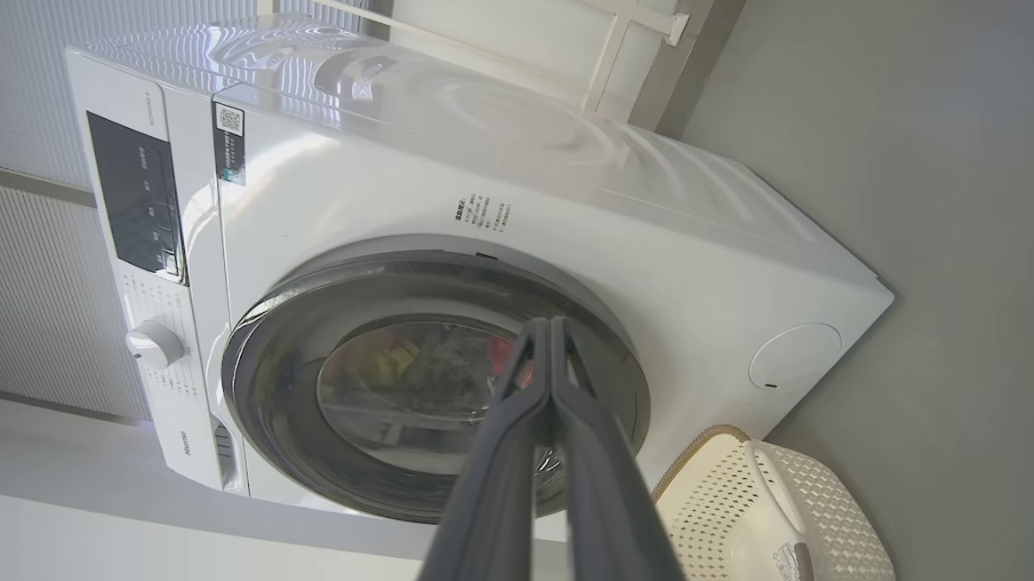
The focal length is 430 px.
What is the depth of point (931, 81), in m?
0.47
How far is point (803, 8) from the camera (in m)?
0.70
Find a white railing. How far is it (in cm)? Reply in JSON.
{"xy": [621, 4], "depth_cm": 94.1}
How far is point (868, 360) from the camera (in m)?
0.48
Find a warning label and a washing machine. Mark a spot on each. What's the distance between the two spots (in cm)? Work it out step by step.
Warning label: at (484, 210), depth: about 37.0 cm
Washing machine: at (364, 206), depth: about 36.9 cm
Gap in the image plane: about 10.2 cm
Depth gap = 37.0 - 36.9 = 0.1 cm
Distance = sqrt(gap in the image plane^2 + depth gap^2) = sqrt(10.2^2 + 0.1^2) = 10.2 cm
